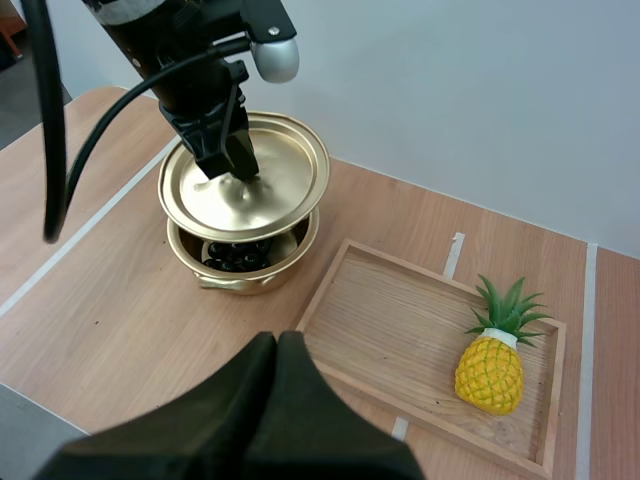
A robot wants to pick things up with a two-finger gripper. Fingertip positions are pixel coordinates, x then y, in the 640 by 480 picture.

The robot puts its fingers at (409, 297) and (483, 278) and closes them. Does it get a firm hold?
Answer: No

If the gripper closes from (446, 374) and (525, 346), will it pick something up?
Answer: Yes

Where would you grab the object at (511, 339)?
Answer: [[454, 331], [542, 357]]

